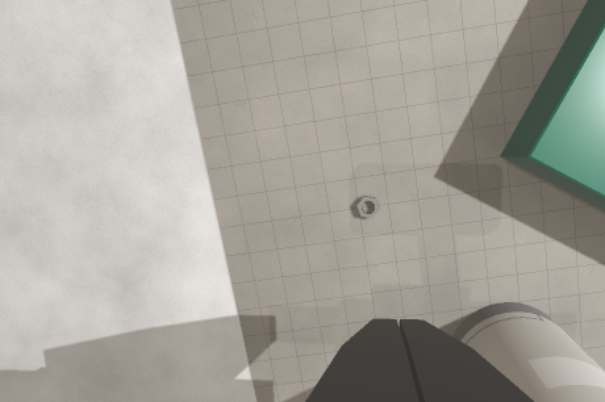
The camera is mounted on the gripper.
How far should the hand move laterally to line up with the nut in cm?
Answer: 1.0 centimeters to the left
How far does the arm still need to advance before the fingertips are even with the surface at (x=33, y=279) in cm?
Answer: 8.5 centimeters
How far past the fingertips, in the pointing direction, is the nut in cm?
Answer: 7.6 centimeters
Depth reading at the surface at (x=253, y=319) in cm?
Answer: 24.3 centimeters
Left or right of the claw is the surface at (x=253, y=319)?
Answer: Left
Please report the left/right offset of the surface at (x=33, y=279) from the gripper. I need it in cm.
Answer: 18.6 centimeters to the left
